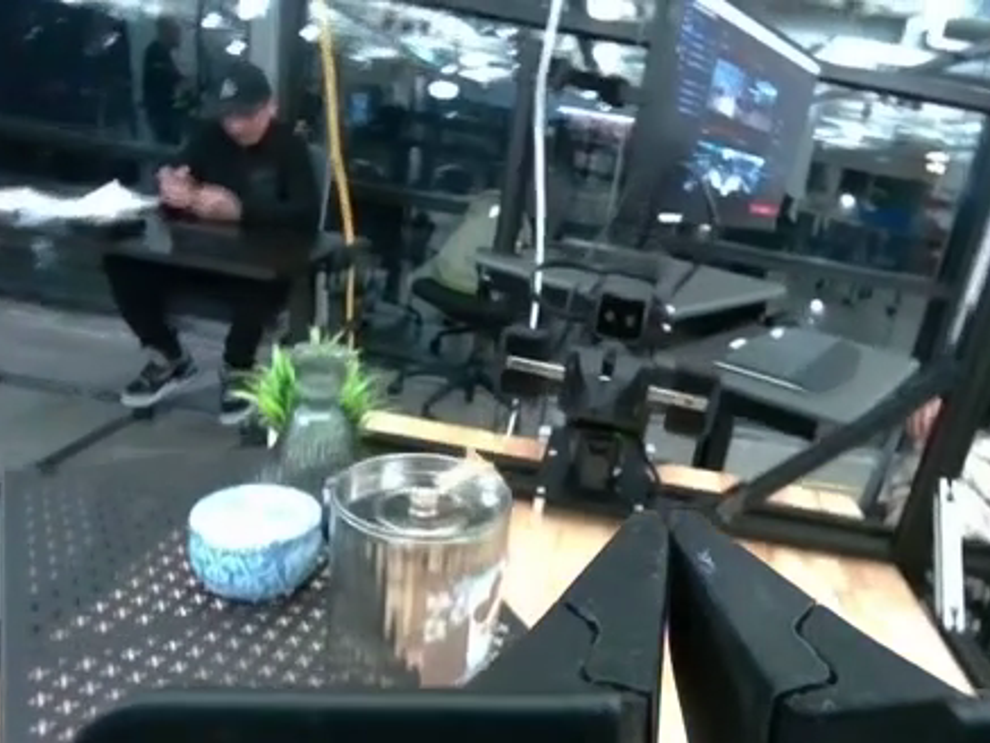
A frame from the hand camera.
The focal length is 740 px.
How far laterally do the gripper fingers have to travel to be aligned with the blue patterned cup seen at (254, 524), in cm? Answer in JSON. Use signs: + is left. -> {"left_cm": 17.7}
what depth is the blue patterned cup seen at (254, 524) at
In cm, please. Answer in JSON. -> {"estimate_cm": 36.2}
